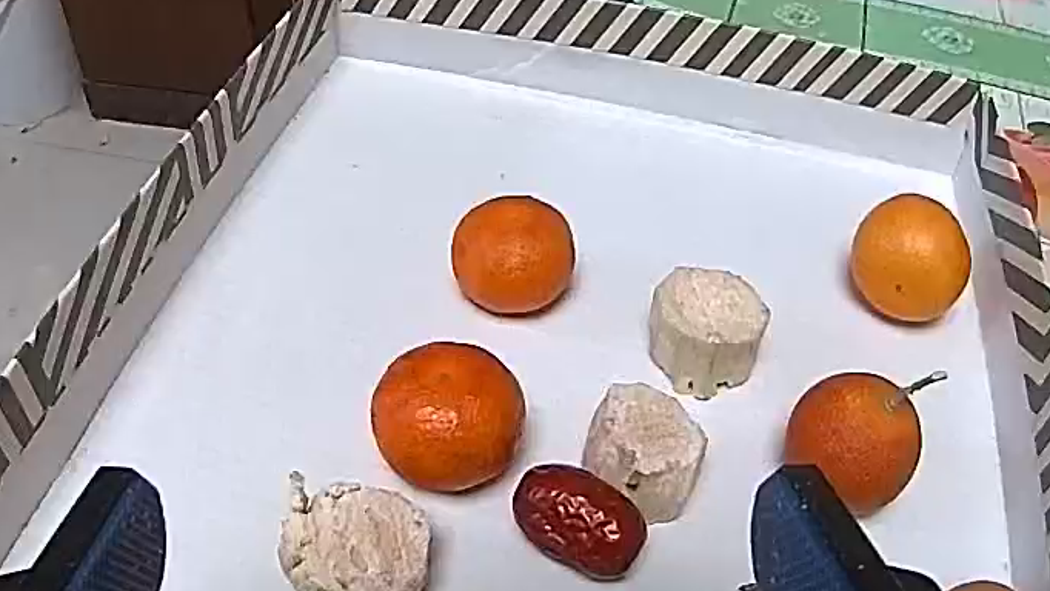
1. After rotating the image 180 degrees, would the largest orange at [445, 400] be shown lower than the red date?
Yes
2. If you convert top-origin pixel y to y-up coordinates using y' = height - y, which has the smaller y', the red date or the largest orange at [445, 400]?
The red date
